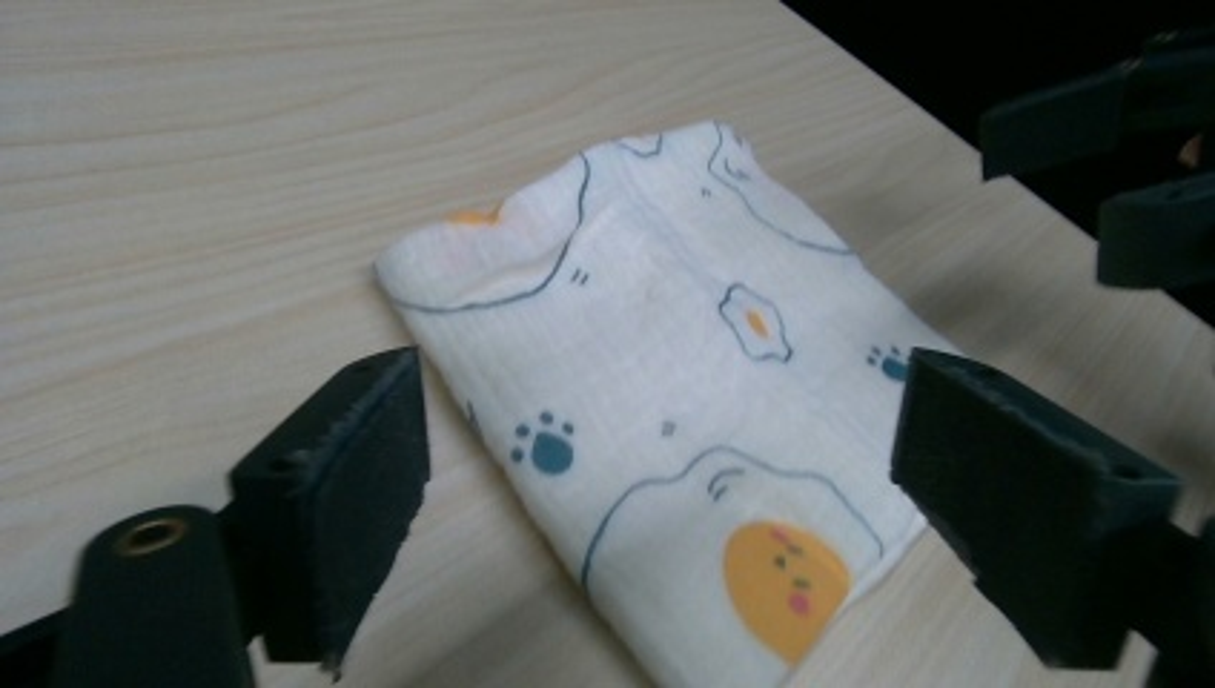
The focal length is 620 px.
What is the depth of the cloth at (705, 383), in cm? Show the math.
Physical span ≈ 14.1 cm
Opposite edges: (556, 173), (857, 596)
Apparent span = √((857 - 556)² + (596 - 173)²) = 519 px
Depth = focal length · physical span / apparent span = 620 · 14.1 / 519 = 16.8 cm
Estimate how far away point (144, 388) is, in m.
0.138
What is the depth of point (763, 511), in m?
0.152
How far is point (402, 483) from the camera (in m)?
0.087
